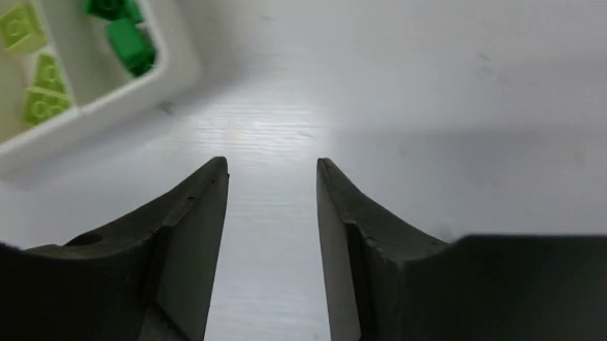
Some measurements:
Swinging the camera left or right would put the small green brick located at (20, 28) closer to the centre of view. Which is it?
left
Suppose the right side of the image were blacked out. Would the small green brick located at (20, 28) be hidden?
no
